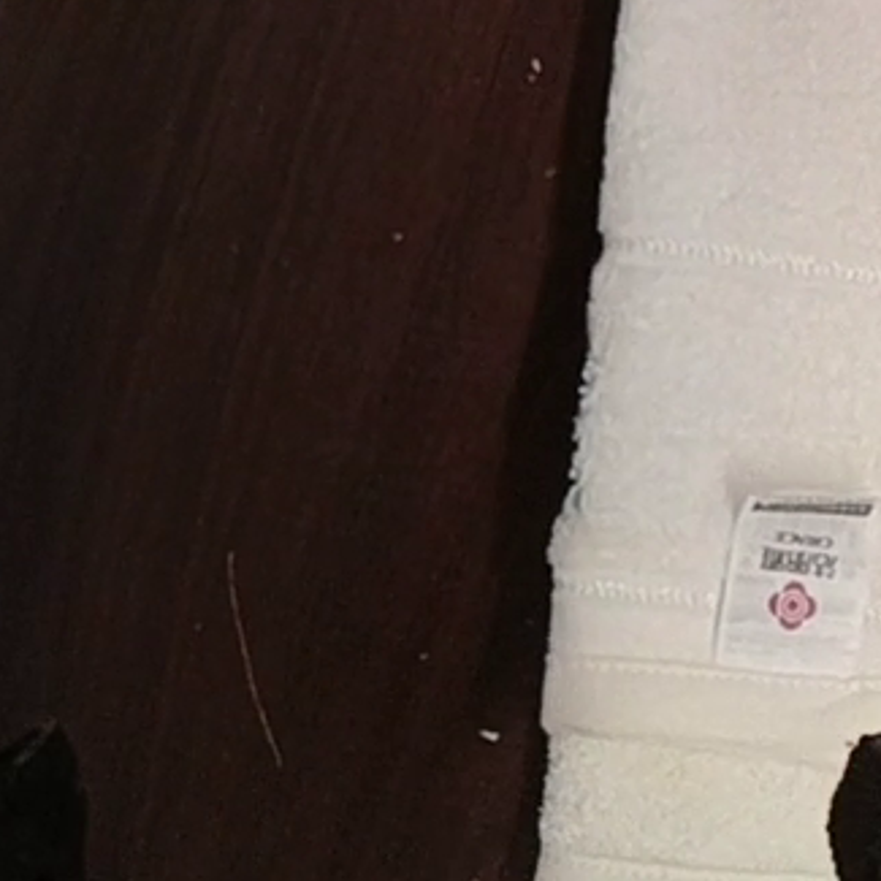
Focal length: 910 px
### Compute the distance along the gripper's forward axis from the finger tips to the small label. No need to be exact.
3 in

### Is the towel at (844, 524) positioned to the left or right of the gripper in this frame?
Right

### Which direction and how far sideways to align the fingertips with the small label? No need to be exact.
Right 3 in

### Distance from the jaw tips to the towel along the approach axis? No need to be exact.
3 in

